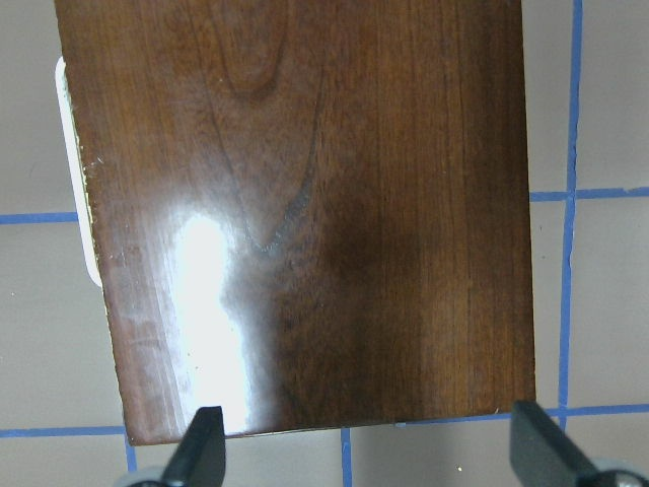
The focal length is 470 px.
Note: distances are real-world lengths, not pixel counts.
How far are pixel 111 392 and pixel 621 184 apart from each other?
588 millimetres

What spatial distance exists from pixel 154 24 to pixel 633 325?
0.536 meters

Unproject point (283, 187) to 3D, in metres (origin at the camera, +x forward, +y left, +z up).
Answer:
(0.272, 0.025, 0.034)

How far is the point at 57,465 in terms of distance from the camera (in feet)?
1.737

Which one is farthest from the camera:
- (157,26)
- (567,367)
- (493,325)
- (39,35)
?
(567,367)

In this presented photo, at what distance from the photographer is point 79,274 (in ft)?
1.629

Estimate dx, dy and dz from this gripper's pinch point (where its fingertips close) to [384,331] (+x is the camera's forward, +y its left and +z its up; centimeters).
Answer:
(12.4, -2.2, 0.6)

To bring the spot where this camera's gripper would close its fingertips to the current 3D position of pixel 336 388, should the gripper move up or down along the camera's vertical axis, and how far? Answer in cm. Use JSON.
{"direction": "down", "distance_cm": 3.0}

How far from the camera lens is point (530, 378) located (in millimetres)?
287

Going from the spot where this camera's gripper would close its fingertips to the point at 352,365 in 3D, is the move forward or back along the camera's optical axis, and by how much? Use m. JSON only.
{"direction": "forward", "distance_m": 0.127}

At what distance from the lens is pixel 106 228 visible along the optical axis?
275 mm

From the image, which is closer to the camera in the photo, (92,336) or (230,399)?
(230,399)

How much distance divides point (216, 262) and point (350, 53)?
5.58 inches

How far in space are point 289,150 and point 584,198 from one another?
1.189 ft

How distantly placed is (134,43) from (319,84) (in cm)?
10.5

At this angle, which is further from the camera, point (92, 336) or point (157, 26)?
point (92, 336)

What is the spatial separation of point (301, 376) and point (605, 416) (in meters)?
0.417

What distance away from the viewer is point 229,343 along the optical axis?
0.938 ft

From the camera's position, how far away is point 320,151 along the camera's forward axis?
26.9 centimetres

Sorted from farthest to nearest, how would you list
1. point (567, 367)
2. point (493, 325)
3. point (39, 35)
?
point (567, 367) > point (39, 35) > point (493, 325)

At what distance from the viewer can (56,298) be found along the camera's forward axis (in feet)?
1.643

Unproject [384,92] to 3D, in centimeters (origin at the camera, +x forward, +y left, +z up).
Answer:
(26.5, -3.2, 8.6)

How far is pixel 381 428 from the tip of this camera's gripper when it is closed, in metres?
0.395

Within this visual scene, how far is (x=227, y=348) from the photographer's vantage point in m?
0.287

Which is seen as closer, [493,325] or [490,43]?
[490,43]

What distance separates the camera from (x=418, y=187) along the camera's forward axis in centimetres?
27.2

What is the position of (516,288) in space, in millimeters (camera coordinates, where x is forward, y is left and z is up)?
(280, -113, -26)
